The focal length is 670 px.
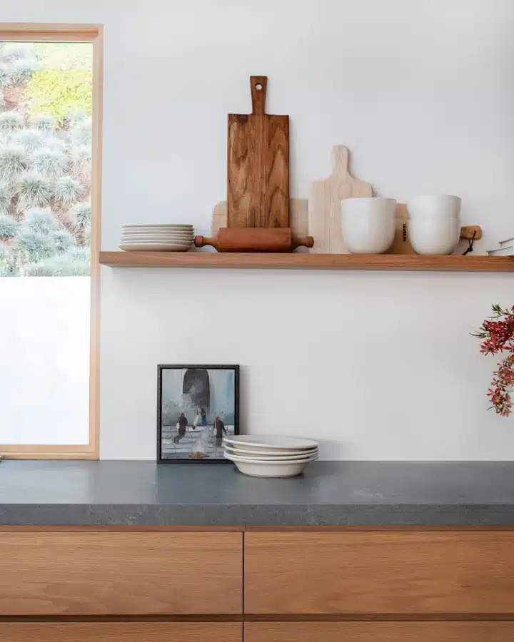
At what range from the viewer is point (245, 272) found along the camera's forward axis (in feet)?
7.11

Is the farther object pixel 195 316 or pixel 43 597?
pixel 195 316

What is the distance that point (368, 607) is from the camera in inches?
62.6

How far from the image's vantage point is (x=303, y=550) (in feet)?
5.22

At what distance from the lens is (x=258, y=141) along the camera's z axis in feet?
7.08

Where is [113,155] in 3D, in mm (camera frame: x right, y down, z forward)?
(-464, -534, 2164)

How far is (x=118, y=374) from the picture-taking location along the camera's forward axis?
2.16 m

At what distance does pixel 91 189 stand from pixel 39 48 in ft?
1.63

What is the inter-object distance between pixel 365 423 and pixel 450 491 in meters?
0.47

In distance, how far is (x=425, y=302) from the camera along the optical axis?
2182 millimetres

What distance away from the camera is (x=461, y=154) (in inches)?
86.4

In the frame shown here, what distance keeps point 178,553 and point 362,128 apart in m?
1.43

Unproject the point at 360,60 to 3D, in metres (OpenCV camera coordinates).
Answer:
(0.34, -0.85, 2.19)

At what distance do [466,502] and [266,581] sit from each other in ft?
1.69

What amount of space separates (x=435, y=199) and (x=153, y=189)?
35.0 inches

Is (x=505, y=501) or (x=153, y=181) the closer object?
(x=505, y=501)

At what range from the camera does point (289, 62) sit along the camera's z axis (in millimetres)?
2178

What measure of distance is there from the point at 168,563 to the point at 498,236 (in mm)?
1446

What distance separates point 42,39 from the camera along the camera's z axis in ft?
7.20

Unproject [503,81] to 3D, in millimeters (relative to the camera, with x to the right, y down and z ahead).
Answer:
(808, -784, 2195)

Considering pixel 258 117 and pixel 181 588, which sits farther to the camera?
pixel 258 117
